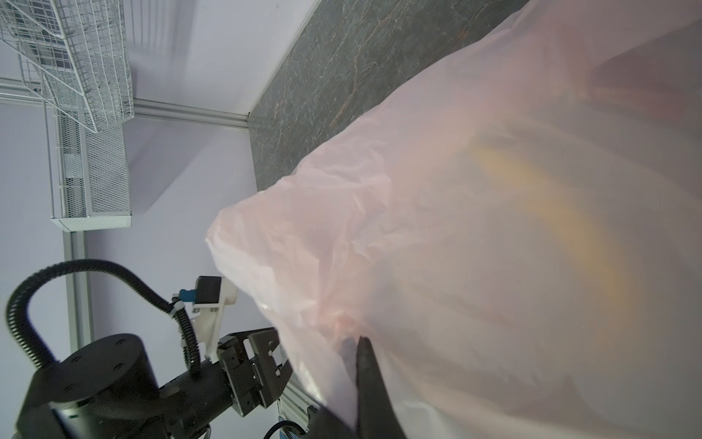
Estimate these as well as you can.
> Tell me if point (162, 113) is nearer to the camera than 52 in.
Yes
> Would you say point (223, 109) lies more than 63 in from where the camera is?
No
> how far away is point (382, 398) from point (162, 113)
32.7 in
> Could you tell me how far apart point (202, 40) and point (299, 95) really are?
9.2 in
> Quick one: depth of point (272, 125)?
23.3 in
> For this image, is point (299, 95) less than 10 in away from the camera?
No
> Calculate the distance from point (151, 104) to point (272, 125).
13.7 in
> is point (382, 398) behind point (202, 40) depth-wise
No
